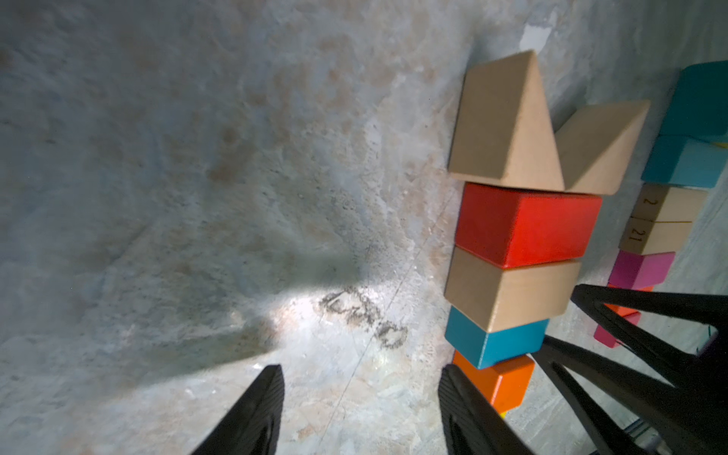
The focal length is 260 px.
### Quick sanity check: is the orange cube seen at column 501, row 381 closer than 10 cm to the end effector tips?
yes

### What is the distance between the camera and the pink cube seen at column 638, row 270? A rough figure will do.
20 cm

### The pink cube seen at column 638, row 270 sideways from the fingers: how far? A rough figure will do.
22 cm right

